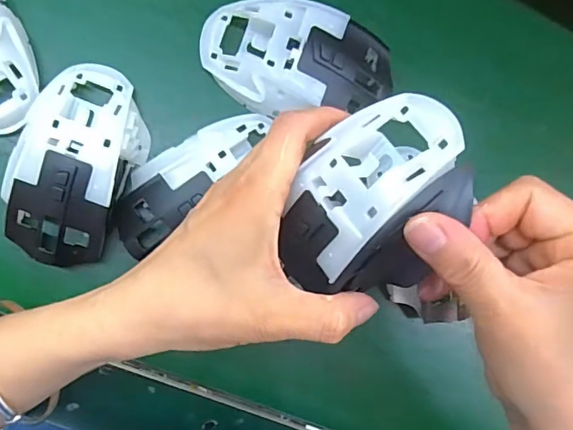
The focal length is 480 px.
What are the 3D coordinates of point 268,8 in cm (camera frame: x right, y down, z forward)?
(-1.2, -11.4, 28.6)

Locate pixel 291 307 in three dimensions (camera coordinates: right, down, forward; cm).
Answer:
(0.2, 3.9, 20.1)

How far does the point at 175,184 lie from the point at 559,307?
0.635 feet

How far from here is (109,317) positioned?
20.1 centimetres

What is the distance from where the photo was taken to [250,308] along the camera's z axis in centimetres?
19.8

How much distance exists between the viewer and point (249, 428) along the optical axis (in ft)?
1.01

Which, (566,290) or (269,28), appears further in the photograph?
(269,28)

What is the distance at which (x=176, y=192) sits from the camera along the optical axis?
10.71 inches

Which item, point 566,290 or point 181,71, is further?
point 181,71

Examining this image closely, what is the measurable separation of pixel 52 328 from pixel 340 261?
0.435 ft

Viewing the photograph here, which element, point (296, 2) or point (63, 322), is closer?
point (63, 322)

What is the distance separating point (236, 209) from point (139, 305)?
0.189ft

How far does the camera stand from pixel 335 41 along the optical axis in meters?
0.29

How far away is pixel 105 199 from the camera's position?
0.27m

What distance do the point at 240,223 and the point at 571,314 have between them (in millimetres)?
132

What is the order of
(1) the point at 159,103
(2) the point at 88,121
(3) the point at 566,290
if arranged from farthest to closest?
(1) the point at 159,103, (2) the point at 88,121, (3) the point at 566,290

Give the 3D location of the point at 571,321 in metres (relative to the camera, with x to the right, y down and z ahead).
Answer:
(0.107, 0.041, 0.187)

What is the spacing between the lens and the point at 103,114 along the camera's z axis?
27.1cm

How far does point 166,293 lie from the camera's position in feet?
0.64

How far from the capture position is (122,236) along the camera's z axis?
283 millimetres

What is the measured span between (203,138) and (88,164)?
6.5 cm

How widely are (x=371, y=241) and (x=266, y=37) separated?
0.15 m

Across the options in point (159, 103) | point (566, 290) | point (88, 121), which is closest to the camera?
point (566, 290)
